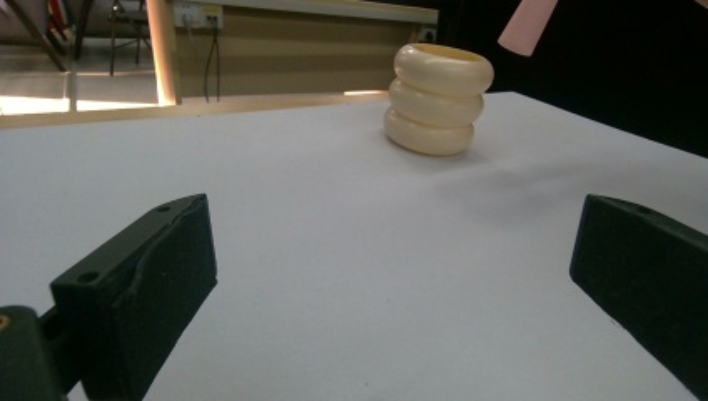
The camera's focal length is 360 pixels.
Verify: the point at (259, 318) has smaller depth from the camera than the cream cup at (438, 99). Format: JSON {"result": true}
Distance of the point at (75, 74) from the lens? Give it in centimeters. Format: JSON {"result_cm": 256.4}
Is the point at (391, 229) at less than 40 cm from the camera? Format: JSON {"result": true}
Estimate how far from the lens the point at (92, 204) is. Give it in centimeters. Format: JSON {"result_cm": 24.7}
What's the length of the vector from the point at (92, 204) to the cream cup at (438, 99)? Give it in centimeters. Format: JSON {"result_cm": 30.7}
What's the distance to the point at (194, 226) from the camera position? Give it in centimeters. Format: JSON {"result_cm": 8.1}
